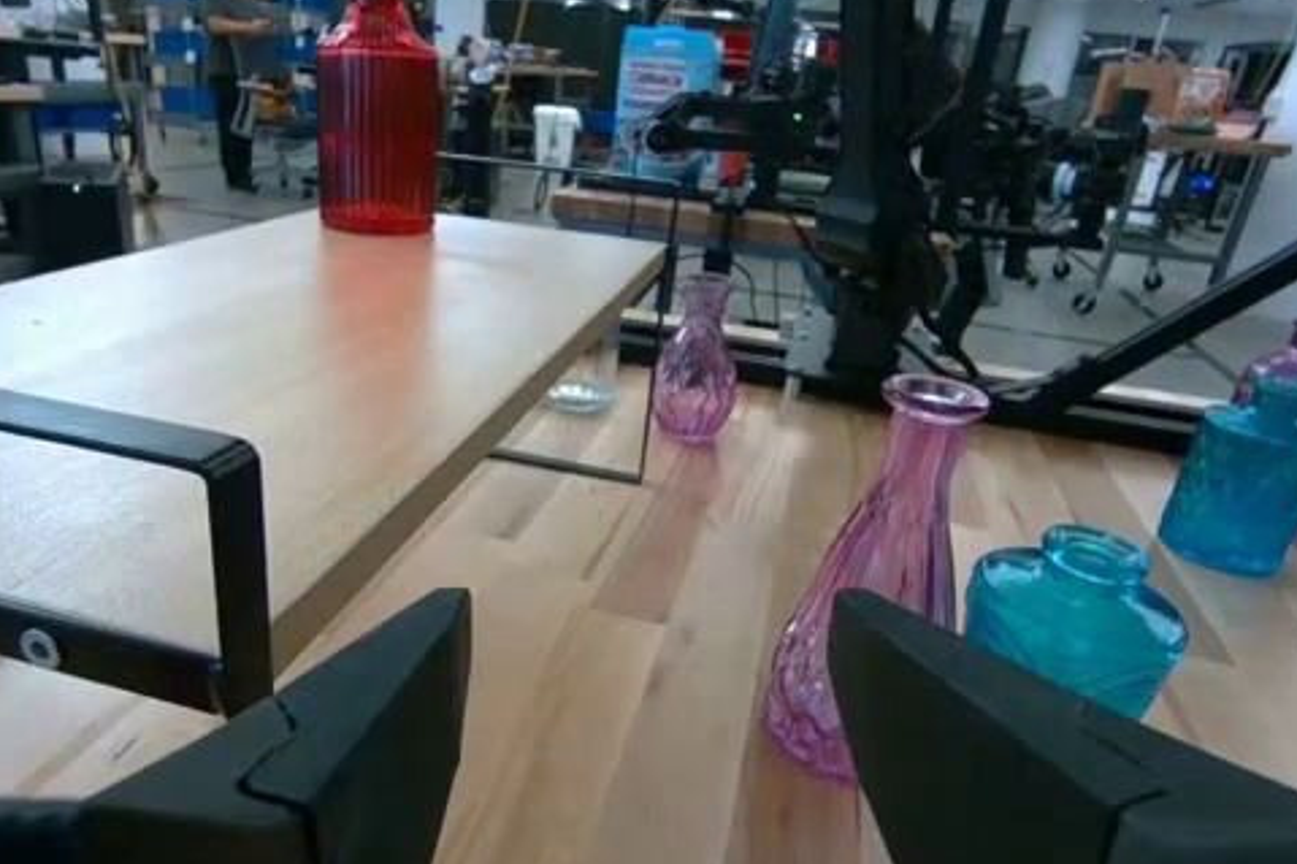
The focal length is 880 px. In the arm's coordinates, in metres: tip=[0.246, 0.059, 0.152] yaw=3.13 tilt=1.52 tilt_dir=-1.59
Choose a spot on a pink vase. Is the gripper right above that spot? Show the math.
Pink vase: at (886, 559)
Where the gripper would land: below the image
Gap right in the image ≈ 0.099 m
Gap up in the image ≈ 0.172 m
Image right, in the arm's axes = (cos(yaw), sin(yaw)) = (cos(3.13), sin(3.13)) = (-1.000, 0.012)
Image up, in the arm's axes = (-sin(yaw), cos(yaw)) = (-0.012, -1.000)
Move = gap right × image right + gap up × image up = 0.099 × (-1.000, 0.012) + 0.172 × (-0.012, -1.000) = (-0.101, -0.171) m
New position = tip + move = (0.246, 0.059) + (-0.101, -0.171) = (0.145, -0.112) m
Length of the move = √((-0.101)² + (-0.171)²) = 0.199 m
Lined up (within 0.02 m)? 0.199 ≥ 0.02, so no
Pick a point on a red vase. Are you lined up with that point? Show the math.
Red vase: at (375, 58)
Where the gripper would land: below the image
Gap right in the image ≈ -0.114 m
Gap up in the image ≈ 0.359 m
Image right, in the arm's axes = (cos(yaw), sin(yaw)) = (cos(3.13), sin(3.13)) = (-1.000, 0.012)
Image up, in the arm's axes = (-sin(yaw), cos(yaw)) = (-0.012, -1.000)
Move = gap right × image right + gap up × image up = -0.114 × (-1.000, 0.012) + 0.359 × (-0.012, -1.000) = (0.110, -0.360) m
New position = tip + move = (0.246, 0.059) + (0.110, -0.360) = (0.356, -0.301) m
Length of the move = √(0.110² + (-0.360)²) = 0.376 m
Lined up (within 0.02 m)? 0.376 ≥ 0.02, so no
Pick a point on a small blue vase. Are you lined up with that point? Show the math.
Small blue vase: at (1068, 616)
Where the gripper would land: below the image
Gap right in the image ≈ 0.155 m
Gap up in the image ≈ 0.154 m
Image right, in the arm's axes = (cos(yaw), sin(yaw)) = (cos(3.13), sin(3.13)) = (-1.000, 0.012)
Image up, in the arm's axes = (-sin(yaw), cos(yaw)) = (-0.012, -1.000)
Move = gap right × image right + gap up × image up = 0.155 × (-1.000, 0.012) + 0.154 × (-0.012, -1.000) = (-0.157, -0.152) m
New position = tip + move = (0.246, 0.059) + (-0.157, -0.152) = (0.089, -0.093) m
Length of the move = √((-0.157)² + (-0.152)²) = 0.219 m
Lined up (within 0.02 m)? 0.219 ≥ 0.02, so no
